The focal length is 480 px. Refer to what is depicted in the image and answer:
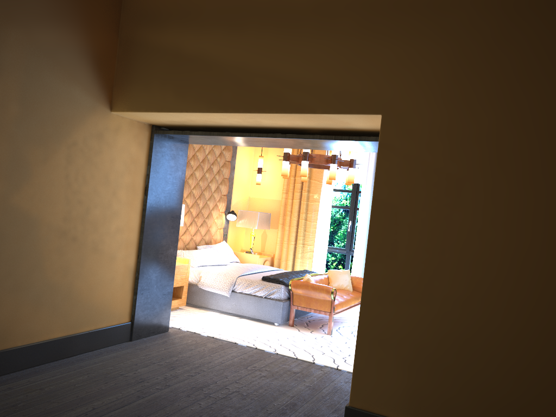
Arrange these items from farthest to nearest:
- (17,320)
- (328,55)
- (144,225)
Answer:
(144,225) > (17,320) > (328,55)

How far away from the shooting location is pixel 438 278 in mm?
3078

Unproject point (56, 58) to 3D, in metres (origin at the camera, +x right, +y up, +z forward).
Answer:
(-1.75, 1.27, 3.81)

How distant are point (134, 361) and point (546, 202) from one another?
3.49 meters

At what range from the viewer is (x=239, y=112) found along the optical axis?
377 centimetres

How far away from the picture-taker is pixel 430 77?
315 centimetres

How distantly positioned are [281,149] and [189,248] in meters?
2.69

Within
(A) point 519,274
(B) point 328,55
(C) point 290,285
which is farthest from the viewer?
(C) point 290,285

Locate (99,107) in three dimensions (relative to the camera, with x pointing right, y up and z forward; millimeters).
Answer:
(-1572, 977, 4243)

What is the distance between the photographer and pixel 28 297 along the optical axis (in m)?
3.80

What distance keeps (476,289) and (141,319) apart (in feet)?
11.0

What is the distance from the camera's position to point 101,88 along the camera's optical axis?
4236mm

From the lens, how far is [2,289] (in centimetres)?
360

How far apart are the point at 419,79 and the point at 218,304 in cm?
431

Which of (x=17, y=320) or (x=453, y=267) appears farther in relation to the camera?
(x=17, y=320)

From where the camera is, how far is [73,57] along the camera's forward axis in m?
3.95

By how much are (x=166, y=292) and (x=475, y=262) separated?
11.2 ft

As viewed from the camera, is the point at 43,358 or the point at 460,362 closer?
the point at 460,362

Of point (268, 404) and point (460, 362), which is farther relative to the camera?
point (268, 404)

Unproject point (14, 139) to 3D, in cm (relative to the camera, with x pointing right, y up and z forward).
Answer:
(-195, 59, 357)

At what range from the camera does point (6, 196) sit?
3.55 m

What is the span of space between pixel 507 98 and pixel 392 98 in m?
0.71

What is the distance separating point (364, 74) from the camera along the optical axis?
3342mm
